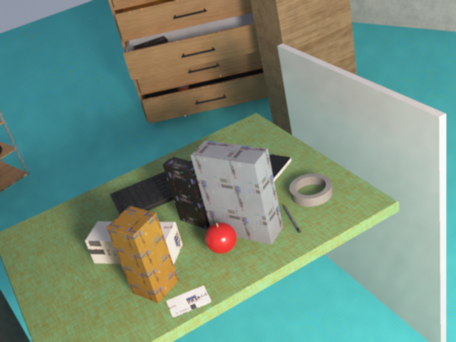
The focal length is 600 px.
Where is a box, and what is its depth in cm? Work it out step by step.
Position in the image: (239, 189)
Edge pixels: (227, 143), (246, 239)
Span in the image = sqrt((246 - 227)^2 + (239 - 143)^2) = 98 px
Physical span: about 23.2 cm
Depth = focal length * physical span / span in the image = 600 * 23.2 / 98 = 142.0 cm
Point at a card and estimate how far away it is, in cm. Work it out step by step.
Position in the image: (188, 301)
Edge pixels: (169, 309), (207, 293)
Span in the image = sqrt((207 - 169)^2 + (309 - 293)^2) = 41 px
Physical span: about 8.5 cm
Depth = focal length * physical span / span in the image = 600 * 8.5 / 41 = 124.4 cm
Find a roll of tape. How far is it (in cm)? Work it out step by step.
Position in the image: (312, 198)
Edge pixels: (290, 193), (331, 187)
Span in the image = sqrt((331 - 290)^2 + (193 - 187)^2) = 41 px
Physical span: about 10.1 cm
Depth = focal length * physical span / span in the image = 600 * 10.1 / 41 = 147.8 cm
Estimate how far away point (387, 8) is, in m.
3.72
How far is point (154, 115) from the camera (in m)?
3.28
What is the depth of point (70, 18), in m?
5.27
